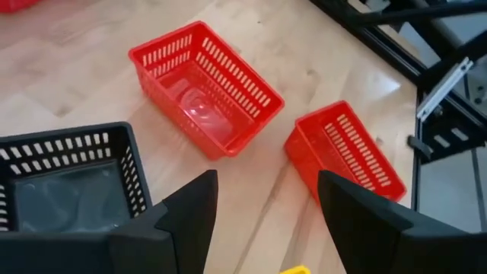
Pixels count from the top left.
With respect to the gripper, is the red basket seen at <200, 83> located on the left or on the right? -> To grasp the red basket seen at <200, 83>, the jaws have to slide left.
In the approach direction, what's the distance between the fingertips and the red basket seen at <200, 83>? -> Moving straight along its axis, the tool tip reaches the level of the red basket seen at <200, 83> after 242 millimetres.
